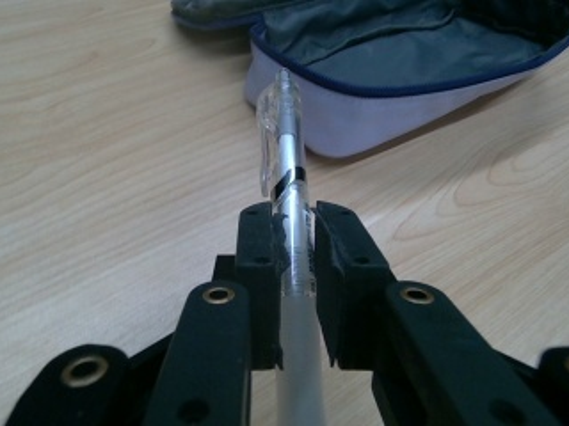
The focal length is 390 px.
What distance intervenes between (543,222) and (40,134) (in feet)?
0.917

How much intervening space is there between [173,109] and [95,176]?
6.7 cm

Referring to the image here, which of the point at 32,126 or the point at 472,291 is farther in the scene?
the point at 32,126

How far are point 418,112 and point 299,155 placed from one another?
4.22 inches

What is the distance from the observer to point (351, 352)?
0.264 feet

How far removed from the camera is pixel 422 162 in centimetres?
23.0

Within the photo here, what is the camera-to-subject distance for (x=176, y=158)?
209 mm

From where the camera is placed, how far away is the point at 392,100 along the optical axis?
7.42 inches

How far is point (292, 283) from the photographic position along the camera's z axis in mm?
96

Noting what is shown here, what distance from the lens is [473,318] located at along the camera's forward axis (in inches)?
6.90

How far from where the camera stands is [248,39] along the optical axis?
0.951 ft

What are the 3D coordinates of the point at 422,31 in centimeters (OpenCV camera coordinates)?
(10.6, -14.2, 30.6)

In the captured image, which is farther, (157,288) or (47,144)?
(47,144)

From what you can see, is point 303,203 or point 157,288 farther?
point 157,288

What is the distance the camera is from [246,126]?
0.230 meters

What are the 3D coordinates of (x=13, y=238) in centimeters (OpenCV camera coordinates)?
(-12.5, 1.2, 16.7)

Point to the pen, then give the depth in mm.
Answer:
[283,149], 127 mm

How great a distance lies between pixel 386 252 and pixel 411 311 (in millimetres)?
123
